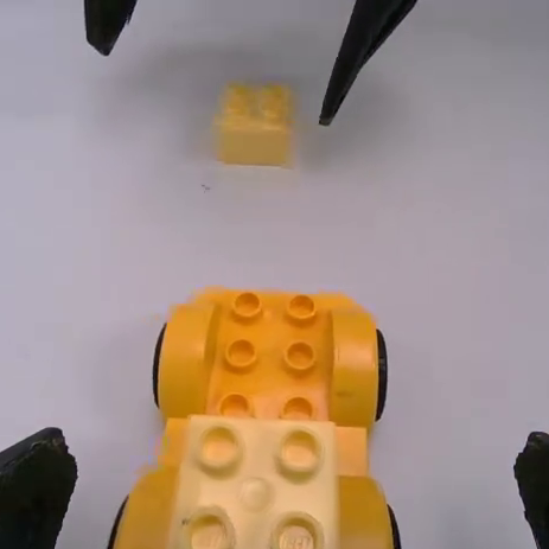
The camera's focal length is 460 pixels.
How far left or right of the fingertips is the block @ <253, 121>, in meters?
It comes to 0.017 m to the left.

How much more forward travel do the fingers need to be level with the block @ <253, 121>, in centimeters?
Still 14.1 cm.

